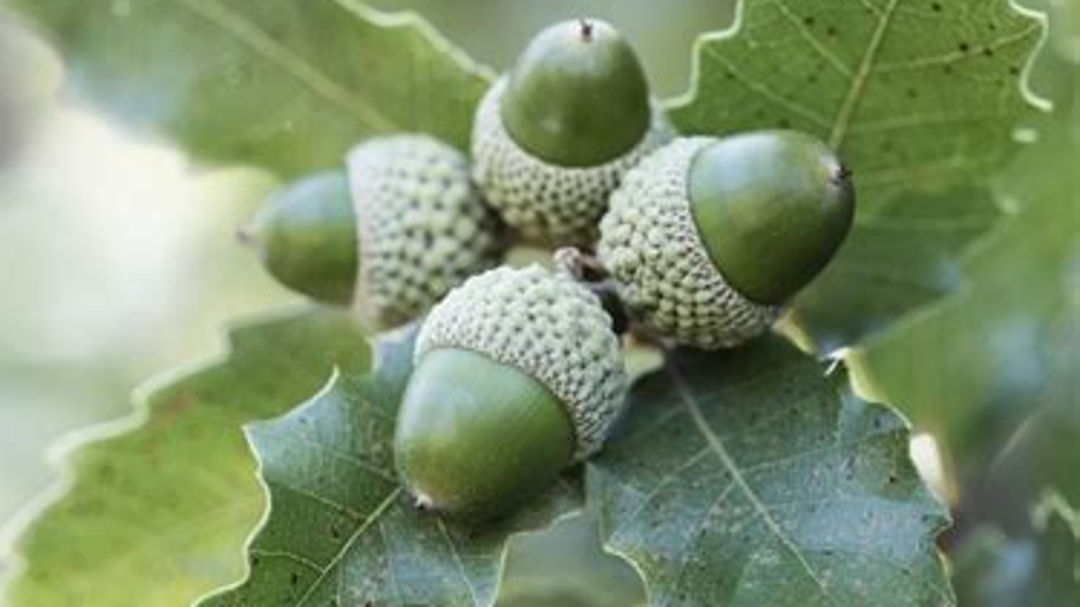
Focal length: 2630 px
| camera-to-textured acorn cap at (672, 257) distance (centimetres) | 23.2 |
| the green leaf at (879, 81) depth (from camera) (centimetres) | 24.2 |
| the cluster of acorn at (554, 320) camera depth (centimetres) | 23.1 |
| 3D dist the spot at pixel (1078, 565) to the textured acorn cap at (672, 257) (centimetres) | 5.9 |
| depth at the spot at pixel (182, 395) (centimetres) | 26.6 |
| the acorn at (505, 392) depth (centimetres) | 22.6 |
